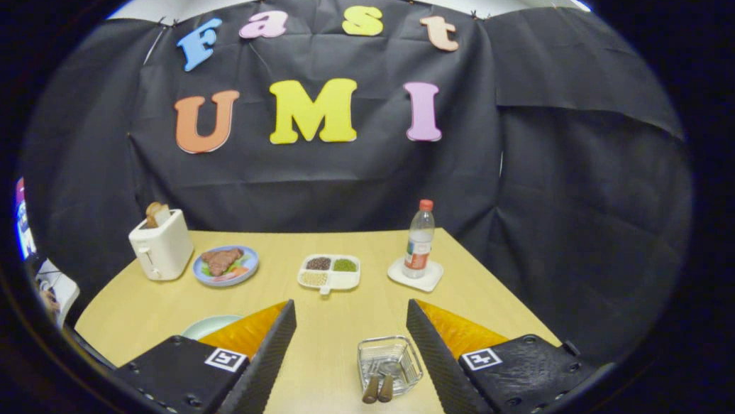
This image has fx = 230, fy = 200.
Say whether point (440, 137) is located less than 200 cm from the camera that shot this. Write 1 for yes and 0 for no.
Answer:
1
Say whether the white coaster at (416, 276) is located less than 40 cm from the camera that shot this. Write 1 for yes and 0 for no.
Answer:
0
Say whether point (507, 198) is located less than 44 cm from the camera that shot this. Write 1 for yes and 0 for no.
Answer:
0
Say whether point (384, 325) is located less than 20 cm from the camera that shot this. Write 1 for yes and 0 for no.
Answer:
0
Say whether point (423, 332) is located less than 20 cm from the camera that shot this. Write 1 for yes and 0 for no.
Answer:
1
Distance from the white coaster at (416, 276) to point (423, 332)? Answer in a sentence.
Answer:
Going straight from point (423, 332) to the white coaster at (416, 276) covers 46.6 cm.
